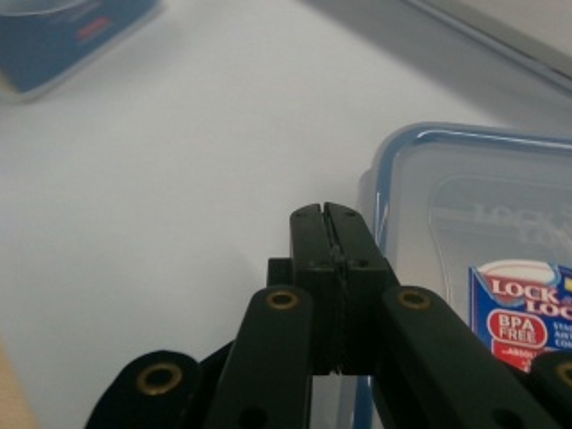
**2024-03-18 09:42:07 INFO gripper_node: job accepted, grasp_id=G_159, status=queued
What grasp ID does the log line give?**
The log line gives the grasp ID as G_159.

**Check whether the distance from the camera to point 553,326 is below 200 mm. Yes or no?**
Yes

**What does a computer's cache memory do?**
It keeps recently or often used data close to the processor so it can be fetched quickly.

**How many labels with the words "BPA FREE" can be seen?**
One

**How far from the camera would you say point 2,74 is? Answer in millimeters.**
Depth: 196 mm.

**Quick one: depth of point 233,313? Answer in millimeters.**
Estimated at 156 mm.

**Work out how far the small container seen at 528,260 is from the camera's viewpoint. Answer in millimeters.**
148 mm or so.

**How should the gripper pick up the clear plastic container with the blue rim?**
Open the jaws, then grip its edge gently

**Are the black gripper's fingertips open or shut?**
Shut, or nearly so

